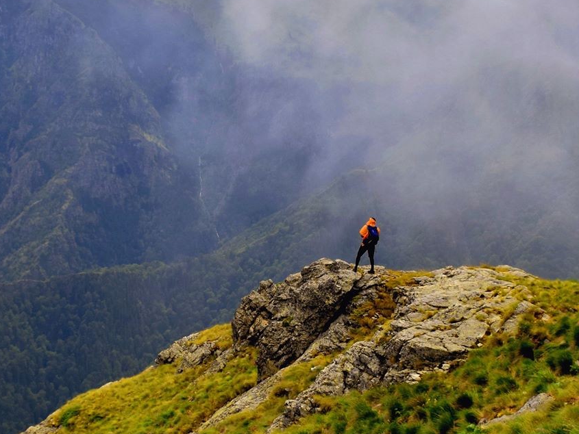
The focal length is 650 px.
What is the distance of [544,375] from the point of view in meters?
17.9

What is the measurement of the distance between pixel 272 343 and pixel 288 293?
3.42 metres

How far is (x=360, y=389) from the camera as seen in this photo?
23.2 m

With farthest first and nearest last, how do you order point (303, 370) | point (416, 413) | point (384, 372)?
point (303, 370), point (384, 372), point (416, 413)

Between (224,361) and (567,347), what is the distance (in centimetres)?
2449

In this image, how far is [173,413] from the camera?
115 feet

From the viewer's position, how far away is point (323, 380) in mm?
24492

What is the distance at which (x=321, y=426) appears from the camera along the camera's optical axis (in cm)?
2095

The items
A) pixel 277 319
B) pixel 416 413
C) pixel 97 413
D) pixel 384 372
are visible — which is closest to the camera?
pixel 416 413

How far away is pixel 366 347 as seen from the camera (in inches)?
984

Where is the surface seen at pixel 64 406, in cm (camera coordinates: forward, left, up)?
(4465, 1593, -1359)

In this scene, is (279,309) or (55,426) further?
(55,426)

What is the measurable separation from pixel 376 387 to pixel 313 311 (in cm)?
1096

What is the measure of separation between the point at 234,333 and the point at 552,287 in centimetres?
2077

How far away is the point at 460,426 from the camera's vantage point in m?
16.9

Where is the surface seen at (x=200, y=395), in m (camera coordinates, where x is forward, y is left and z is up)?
(35.90, 5.06, -10.22)

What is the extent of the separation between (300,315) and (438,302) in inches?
329

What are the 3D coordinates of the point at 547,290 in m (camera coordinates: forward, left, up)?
(25.98, -10.35, -3.06)

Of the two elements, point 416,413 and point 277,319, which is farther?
point 277,319

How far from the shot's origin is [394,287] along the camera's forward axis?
32278mm

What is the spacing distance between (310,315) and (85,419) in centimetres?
1888

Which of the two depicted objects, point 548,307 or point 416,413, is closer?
point 416,413

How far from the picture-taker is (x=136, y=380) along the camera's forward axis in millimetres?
47148
